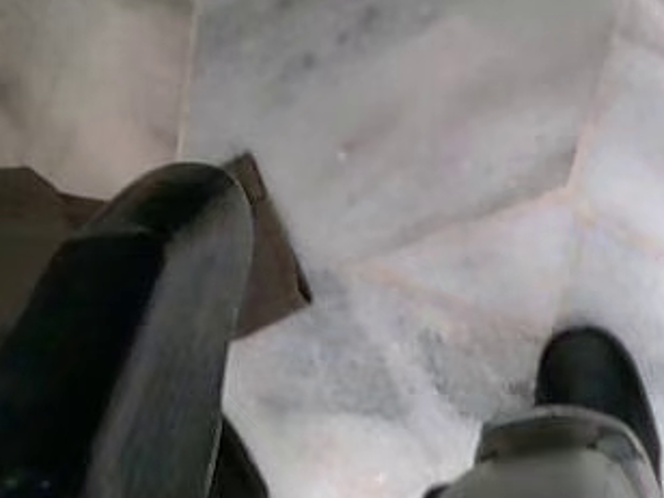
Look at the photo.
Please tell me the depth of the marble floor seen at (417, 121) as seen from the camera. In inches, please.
24.4 in

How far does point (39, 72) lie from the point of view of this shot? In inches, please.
28.4 in

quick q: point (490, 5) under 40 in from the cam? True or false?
true

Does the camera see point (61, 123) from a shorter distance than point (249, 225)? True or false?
false

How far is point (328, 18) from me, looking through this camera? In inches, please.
25.2 in

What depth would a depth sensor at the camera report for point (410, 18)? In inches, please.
24.4 in

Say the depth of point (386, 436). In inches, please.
25.2 in

